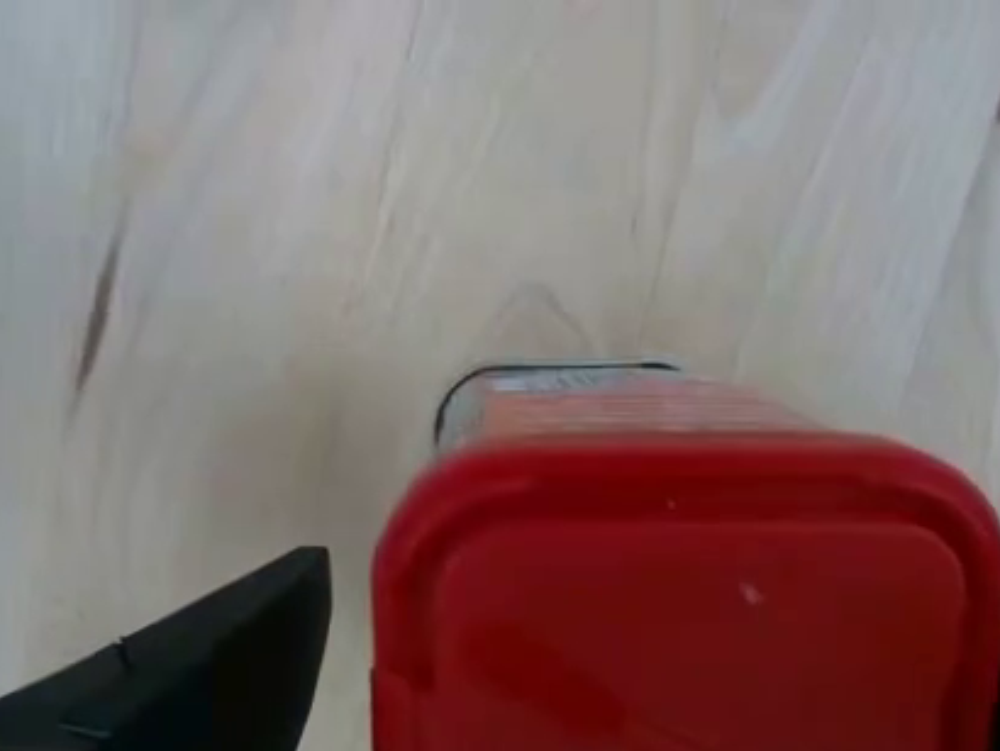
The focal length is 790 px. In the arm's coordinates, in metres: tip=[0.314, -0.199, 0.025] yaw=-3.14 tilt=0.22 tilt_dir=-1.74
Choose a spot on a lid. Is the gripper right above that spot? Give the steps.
Lid: at (689, 610)
Going straight down, the gripper lands at: (565, 584)
Error right in the image ≈ 0.002 m
Error up in the image ≈ 0.014 m (measured in the arm's xy plane; from this camera angle, the point appears below the landing spot)
Image right, in the arm's axes = (cos(yaw), sin(yaw)) = (cos(-3.14), sin(-3.14)) = (-1.000, -0.002)
Image up, in the arm's axes = (-sin(yaw), cos(yaw)) = (0.002, -1.000)
Move = error right × image right + error up × image up = 0.002 × (-1.000, -0.002) + 0.014 × (0.002, -1.000) = (-0.002, -0.014) m
Goal = tip + move = (0.314, -0.199) + (-0.002, -0.014) = (0.312, -0.213) m
Length of the move = √((-0.002)² + (-0.014)²) = 0.014 m
Lined up (within 0.02 m)? 0.014 < 0.02, so yes
